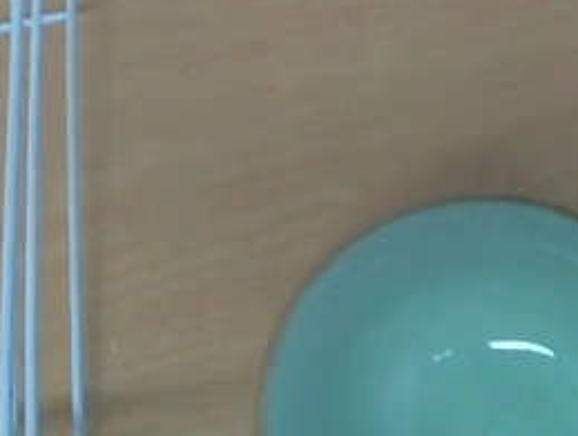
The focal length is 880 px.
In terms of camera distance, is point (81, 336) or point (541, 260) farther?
point (81, 336)

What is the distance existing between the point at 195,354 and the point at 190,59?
0.113 meters

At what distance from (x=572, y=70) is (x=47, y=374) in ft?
0.712

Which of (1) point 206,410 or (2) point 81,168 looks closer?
(1) point 206,410

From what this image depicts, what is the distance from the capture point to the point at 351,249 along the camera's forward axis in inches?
9.68

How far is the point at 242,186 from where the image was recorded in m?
0.326

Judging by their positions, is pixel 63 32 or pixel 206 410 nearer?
pixel 206 410

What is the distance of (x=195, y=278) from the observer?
1.054 feet

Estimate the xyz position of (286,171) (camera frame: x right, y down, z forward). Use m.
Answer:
(-0.001, -0.018, 0.324)

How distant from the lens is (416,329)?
0.852ft

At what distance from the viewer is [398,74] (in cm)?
32.4

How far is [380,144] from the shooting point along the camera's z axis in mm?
319

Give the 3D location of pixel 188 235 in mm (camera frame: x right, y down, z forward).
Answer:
(-37, 6, 326)

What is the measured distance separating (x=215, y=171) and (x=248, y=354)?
68 mm

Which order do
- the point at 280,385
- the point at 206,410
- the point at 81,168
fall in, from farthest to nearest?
the point at 81,168 → the point at 206,410 → the point at 280,385

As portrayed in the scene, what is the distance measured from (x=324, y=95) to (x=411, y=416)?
4.85 inches

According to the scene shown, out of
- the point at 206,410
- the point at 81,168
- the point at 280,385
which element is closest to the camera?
the point at 280,385

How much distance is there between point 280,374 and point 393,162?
0.104 metres

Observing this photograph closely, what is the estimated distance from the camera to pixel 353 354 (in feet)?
0.831

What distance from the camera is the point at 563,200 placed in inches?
11.87

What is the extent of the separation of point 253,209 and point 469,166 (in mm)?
79

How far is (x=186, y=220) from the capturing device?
0.327 meters

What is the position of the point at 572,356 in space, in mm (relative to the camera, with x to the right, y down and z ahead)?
(80, 39, 255)
